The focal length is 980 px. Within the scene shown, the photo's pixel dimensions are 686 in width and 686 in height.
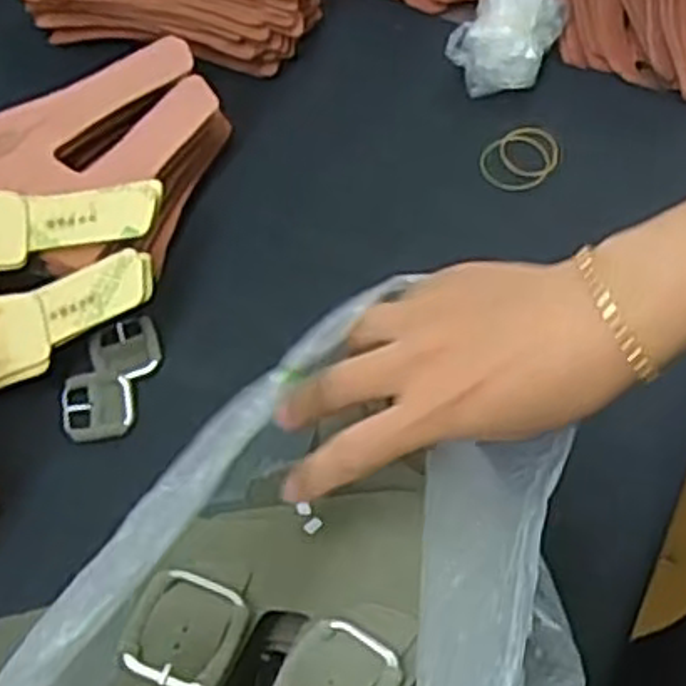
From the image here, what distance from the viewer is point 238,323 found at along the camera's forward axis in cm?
70.3

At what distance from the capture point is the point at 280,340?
2.314 ft

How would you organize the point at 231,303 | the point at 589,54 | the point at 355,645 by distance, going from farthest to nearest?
the point at 589,54 > the point at 231,303 > the point at 355,645

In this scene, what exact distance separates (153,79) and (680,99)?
1.322ft

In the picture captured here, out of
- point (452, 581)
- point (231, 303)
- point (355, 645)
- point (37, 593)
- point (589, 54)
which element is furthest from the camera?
point (589, 54)

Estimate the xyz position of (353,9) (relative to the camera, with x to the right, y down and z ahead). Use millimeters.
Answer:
(9, -274, 799)

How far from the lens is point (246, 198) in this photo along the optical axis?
74.9cm

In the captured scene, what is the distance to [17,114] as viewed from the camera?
2.169 ft

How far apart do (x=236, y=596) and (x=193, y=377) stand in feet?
0.891

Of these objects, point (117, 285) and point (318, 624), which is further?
point (117, 285)

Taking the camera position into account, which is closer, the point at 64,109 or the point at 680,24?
the point at 64,109

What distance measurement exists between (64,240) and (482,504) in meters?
0.345

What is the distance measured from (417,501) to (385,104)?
1.468 ft

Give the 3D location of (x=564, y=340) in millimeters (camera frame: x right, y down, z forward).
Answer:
(85, -1, 367)

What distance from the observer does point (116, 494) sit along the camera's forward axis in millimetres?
631

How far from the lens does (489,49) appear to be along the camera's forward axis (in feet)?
2.410

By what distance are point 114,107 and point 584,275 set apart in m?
0.415

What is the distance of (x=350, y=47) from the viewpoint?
0.794 m

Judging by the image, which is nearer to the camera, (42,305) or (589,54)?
(42,305)

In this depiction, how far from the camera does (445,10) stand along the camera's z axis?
82.2 centimetres

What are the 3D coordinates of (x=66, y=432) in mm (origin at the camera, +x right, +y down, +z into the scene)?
(-175, 57, 645)

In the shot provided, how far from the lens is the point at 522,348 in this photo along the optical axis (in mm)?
372

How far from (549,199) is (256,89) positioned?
0.250 meters
